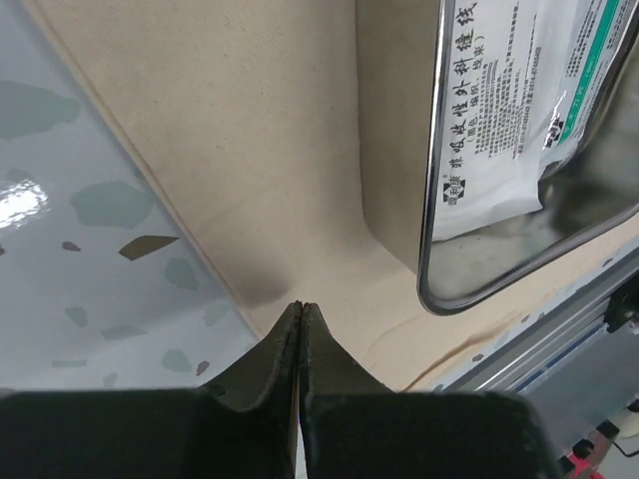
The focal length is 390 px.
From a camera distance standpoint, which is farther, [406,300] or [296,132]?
[406,300]

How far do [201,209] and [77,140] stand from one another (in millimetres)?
40

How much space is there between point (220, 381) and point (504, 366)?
34.0 centimetres

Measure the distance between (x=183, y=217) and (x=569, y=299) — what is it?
347 millimetres

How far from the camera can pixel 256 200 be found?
0.450ft

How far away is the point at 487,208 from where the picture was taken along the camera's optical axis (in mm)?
185

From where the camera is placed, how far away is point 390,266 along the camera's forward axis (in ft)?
0.639

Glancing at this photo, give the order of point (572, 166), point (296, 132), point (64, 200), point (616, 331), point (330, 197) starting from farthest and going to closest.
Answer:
point (616, 331) > point (572, 166) > point (330, 197) > point (296, 132) > point (64, 200)

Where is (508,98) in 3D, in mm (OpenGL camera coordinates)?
(73, 58, -154)

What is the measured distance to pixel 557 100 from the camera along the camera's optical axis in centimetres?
17.2

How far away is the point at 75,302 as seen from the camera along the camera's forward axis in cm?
12.6

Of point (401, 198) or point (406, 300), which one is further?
point (406, 300)

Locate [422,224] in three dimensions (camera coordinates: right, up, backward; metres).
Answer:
(0.032, 0.006, -0.129)

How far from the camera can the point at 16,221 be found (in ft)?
0.347

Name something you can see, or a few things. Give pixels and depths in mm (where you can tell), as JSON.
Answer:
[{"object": "tray", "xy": [434, 200]}, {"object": "speckled table", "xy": [89, 200], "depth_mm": 112}, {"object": "packet", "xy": [498, 111], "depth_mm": 156}, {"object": "cloth", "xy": [269, 130], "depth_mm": 126}]

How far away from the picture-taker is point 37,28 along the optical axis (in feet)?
0.287

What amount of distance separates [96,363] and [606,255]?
14.80 inches

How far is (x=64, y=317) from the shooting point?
127mm
